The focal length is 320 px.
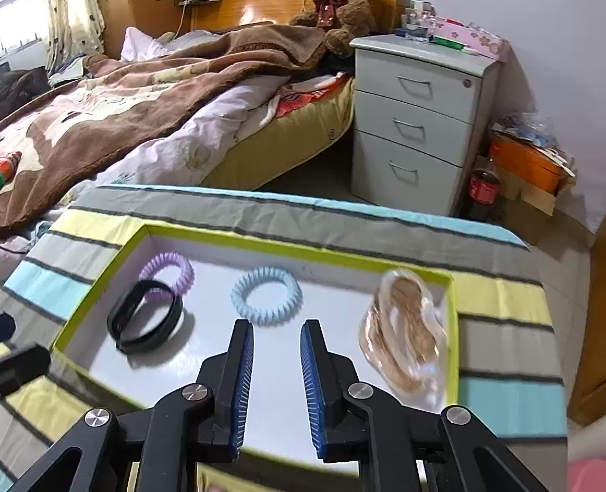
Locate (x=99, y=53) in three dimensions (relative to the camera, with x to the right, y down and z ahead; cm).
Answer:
(-160.8, -159.1, 186.8)

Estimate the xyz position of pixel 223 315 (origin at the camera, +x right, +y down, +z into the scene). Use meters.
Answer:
(-0.062, 0.055, 0.245)

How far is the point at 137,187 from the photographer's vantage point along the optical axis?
389mm

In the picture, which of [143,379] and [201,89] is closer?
[143,379]

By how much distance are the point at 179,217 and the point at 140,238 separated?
0.07m

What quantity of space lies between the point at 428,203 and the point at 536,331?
0.83 meters

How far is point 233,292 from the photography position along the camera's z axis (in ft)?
0.83

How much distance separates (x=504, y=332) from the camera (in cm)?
22.6

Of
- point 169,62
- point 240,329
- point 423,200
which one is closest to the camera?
point 240,329

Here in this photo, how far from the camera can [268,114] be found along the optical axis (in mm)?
814

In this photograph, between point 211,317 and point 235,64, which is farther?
point 235,64

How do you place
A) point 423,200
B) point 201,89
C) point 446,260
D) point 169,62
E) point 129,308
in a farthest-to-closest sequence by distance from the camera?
point 169,62 → point 423,200 → point 201,89 → point 446,260 → point 129,308

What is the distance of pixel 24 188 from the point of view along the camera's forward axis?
0.51 m

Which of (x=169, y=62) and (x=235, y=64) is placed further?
(x=169, y=62)

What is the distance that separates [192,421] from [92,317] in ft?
0.71

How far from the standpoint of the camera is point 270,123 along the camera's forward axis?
2.661ft

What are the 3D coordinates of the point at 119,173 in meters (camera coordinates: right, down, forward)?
(-0.348, -0.141, 0.530)

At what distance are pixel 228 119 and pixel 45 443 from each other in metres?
0.71

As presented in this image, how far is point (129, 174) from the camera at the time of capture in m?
0.54

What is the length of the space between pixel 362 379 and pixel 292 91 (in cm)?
88.6

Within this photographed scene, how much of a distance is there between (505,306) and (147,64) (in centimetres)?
152.1

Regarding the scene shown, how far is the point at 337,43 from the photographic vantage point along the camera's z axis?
2.872 ft

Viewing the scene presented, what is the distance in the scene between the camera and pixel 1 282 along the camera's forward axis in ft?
1.31
